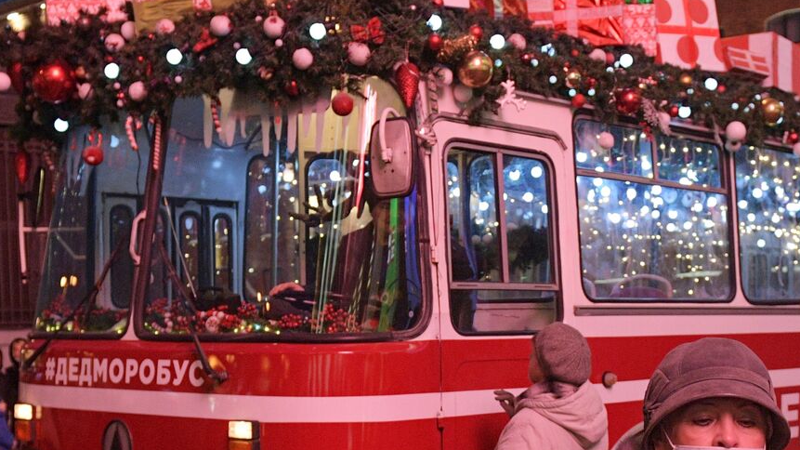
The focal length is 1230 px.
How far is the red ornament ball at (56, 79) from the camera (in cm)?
624.6
